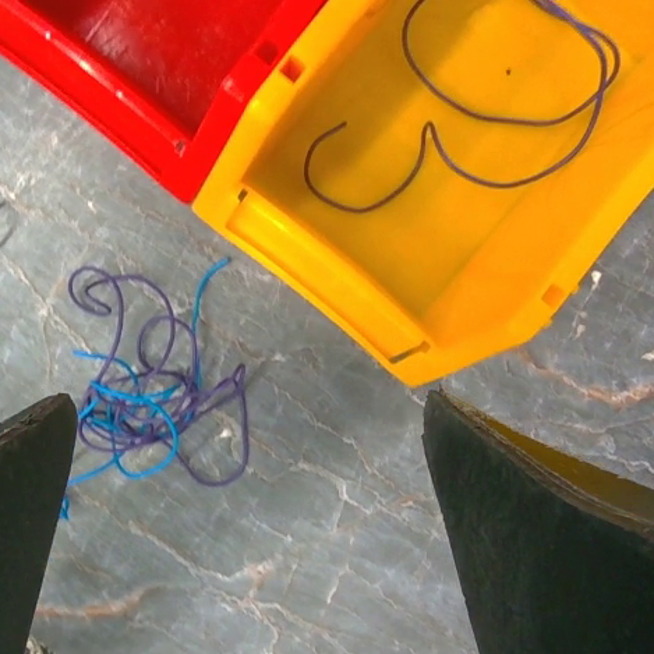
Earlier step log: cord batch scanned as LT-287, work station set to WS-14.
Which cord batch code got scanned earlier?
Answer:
The scanned cord batch was LT-287.
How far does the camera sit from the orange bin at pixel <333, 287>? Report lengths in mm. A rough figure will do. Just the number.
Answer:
239
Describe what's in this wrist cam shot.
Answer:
Two dark gripper fingers are over a grey veined stone-look surface with a tangle of purple and blue cords, next to a red bin and a yellow bin with a purple cord in it.
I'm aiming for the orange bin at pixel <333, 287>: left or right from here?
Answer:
right
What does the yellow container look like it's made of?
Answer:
It looks like molded plastic.
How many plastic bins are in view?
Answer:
Two bins
